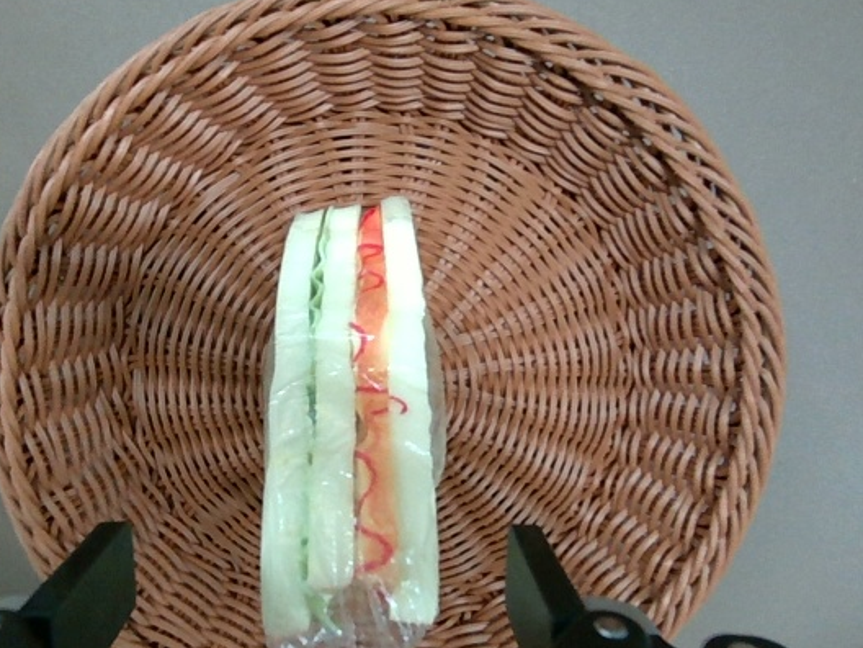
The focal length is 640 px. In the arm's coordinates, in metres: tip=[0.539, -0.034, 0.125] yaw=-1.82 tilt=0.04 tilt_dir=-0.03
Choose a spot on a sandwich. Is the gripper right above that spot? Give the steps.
Sandwich: at (347, 423)
Spot straight below the gripper: (326, 525)
Gap right in the image: about 0.006 m
Gap up in the image: about 0.022 m
Image right, in the arm's axes = (cos(yaw), sin(yaw)) = (cos(-1.82), sin(-1.82)) = (-0.247, -0.969)
Image up, in the arm's axes = (-sin(yaw), cos(yaw)) = (0.969, -0.247)
Move = gap right * image right + gap up * image up = 0.006 * (-0.247, -0.969) + 0.022 * (0.969, -0.247) = (0.020, -0.011) m
Target = tip + move = (0.539, -0.034) + (0.020, -0.011) = (0.559, -0.045) m
Distance to move = sqrt(0.020^2 + (-0.011)^2) = 0.023 m
Lined up (within 0.02 m)? 0.023 >= 0.02, so no
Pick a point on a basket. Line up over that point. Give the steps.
Basket: at (613, 341)
Spot straight below the gripper: (326, 525)
Gap right in the image: about 0.114 m
Gap up in the image: about 0.033 m
Image right, in the arm's axes = (cos(yaw), sin(yaw)) = (cos(-1.82), sin(-1.82)) = (-0.247, -0.969)
Image up, in the arm's axes = (-sin(yaw), cos(yaw)) = (0.969, -0.247)
Move = gap right * image right + gap up * image up = 0.114 * (-0.247, -0.969) + 0.033 * (0.969, -0.247) = (0.004, -0.119) m
Target = tip + move = (0.539, -0.034) + (0.004, -0.119) = (0.543, -0.153) m
Distance to move = sqrt(0.004^2 + (-0.119)^2) = 0.119 m
Lined up before moving (within 0.02 m)? 0.119 >= 0.02, so no
